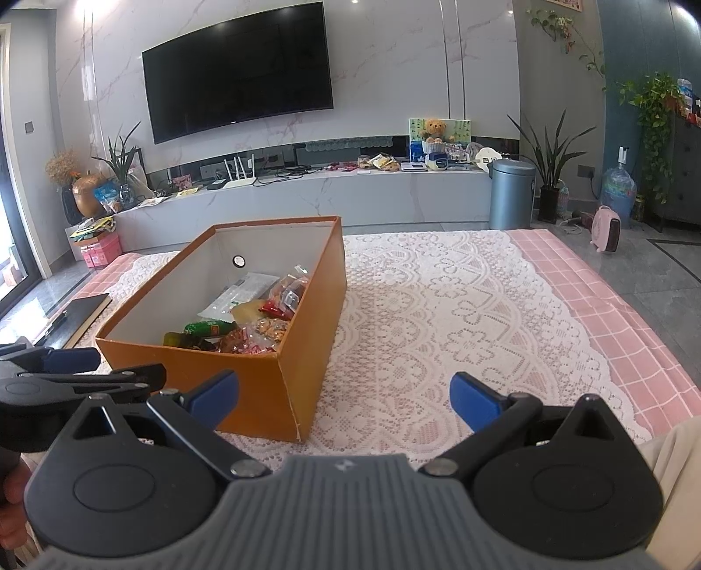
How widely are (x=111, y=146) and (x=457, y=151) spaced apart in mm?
2382

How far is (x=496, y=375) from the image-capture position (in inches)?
13.33

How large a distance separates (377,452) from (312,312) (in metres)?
0.147

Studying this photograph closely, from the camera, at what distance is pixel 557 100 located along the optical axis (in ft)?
5.174

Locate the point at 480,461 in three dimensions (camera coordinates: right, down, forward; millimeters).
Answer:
(29, 35, 60)

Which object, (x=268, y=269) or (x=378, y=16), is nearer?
(x=268, y=269)

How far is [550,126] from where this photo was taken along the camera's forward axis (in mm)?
1687

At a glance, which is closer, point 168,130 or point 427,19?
point 427,19

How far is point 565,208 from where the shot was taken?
1802mm

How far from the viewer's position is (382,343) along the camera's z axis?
407 millimetres

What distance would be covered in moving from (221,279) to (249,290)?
0.086 meters

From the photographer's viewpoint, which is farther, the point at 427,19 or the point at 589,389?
the point at 427,19

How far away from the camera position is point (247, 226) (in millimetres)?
496

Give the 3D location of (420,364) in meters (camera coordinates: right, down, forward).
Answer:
(0.086, 0.079, 0.370)

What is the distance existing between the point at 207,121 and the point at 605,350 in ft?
7.040

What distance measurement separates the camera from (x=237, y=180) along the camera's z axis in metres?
1.887

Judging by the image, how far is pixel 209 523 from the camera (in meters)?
0.039
